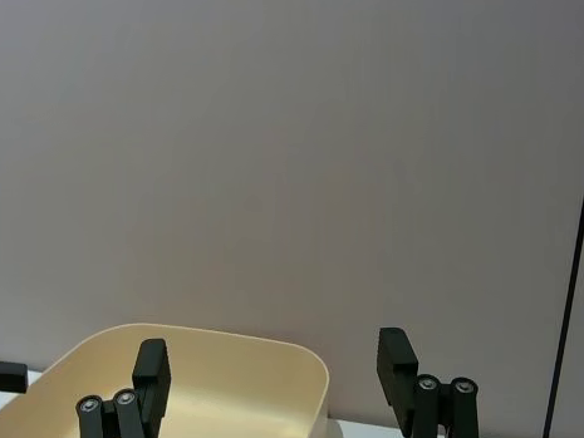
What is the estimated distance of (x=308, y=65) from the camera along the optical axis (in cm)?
33.8

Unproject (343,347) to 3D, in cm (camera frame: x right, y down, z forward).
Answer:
(4.4, 11.0, 42.4)

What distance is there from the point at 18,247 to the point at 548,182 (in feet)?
1.53

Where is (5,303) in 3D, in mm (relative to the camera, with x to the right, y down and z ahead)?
(-313, 92, 515)

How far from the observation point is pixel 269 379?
0.44 m

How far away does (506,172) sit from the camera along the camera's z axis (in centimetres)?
33.2

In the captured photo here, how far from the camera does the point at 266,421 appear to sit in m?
0.44

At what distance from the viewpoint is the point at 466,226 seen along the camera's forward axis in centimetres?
35.4

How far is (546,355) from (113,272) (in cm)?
37.3

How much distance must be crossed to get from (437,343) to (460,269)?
70mm

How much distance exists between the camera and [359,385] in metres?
0.44

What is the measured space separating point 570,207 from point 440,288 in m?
0.10

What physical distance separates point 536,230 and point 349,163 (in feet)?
0.44

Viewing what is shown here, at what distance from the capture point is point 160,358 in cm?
15.9

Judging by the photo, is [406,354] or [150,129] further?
[150,129]

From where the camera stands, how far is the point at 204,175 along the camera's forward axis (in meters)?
0.39

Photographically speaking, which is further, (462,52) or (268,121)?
(268,121)

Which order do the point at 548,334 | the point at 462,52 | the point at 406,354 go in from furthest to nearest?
1. the point at 548,334
2. the point at 462,52
3. the point at 406,354

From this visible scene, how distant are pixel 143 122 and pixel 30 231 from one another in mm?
181

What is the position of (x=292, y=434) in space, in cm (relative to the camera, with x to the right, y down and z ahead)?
(0.0, 19.0, 42.6)

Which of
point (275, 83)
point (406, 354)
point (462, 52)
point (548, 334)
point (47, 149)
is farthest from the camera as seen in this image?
point (47, 149)

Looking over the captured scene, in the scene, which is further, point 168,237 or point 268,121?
point 168,237

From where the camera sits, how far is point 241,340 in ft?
1.44
